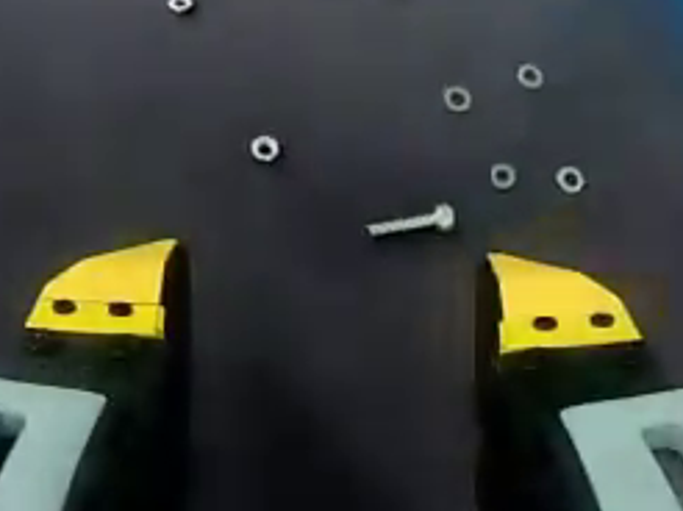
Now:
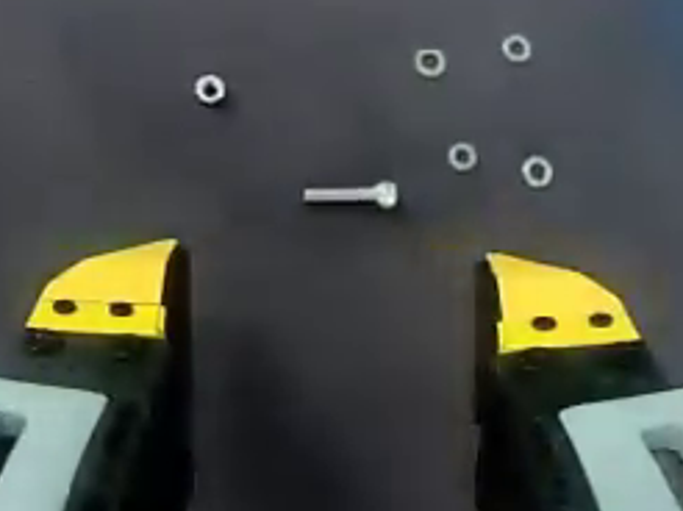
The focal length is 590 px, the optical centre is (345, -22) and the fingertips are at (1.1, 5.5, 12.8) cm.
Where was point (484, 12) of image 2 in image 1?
[495, 48]
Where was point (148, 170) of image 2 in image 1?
[207, 227]
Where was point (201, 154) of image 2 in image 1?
[260, 206]
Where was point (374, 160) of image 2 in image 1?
[425, 191]
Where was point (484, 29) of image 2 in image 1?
[499, 63]
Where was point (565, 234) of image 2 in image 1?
[602, 230]
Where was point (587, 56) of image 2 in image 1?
[593, 74]
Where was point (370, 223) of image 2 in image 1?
[426, 246]
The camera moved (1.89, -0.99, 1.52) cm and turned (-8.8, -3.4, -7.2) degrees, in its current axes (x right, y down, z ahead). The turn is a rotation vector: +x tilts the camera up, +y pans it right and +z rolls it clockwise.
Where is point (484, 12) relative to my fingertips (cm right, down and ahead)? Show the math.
In image 1: (495, 48)
Lens distortion: small
Corrected for the turn = (495, 48) rotated by (8.8, 3.4, 7.2) degrees = (527, -22)
Disparity in x = 527 - 484 = 43 px
Pixels from centre = 527 - 345 = 182 px
Depth = (focal length · move right - pixels from centre · move ahead) / disparity = (590 · 1.89 - 182 · 1.52) / 43 = (1115.1 - 276.64) / 43 = 838.46 / 43 = 19.5 cm
Right of the camera = (x - centre x) · depth / focal length = (484 - 345) · 19.5 / 590 = 4.6 cm
Down from the camera = (y - centre y) · depth / focal length = (12 - (-22)) · 19.5 / 590 = 1.1 cm
From the fingertips = (right, down, depth) - fingertips = (4.6, 1.1, 19.5) - (1.1, 5.5, 12.8) = (3.5, -4.4, 6.7) cm
Between the fingers? no
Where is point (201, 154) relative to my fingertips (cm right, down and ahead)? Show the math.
In image 1: (260, 206)
Lens distortion: noticeable, but triangulation still works here
Corrected for the turn = (260, 206) rotated by (8.8, 3.4, 7.2) degrees = (277, 96)
Disparity in x = 277 - 201 = 76 px
Pixels from centre = 277 - 345 = -68 px
Depth = (focal length · move right - pixels from centre · move ahead) / disparity = (590 · 1.89 - (-68) · 1.52) / 76 = (1115.1 - (-103.36)) / 76 = 1218.46 / 76 = 16.0 cm
Right of the camera ≈ -4.1 cm
Down from the camera ≈ 5.1 cm
From the fingertips = (right, down, depth) - fingertips = (-4.1, 5.1, 16.0) - (1.1, 5.5, 12.8) = (-5.2, -0.4, 3.2) cm
Between the fingers? no
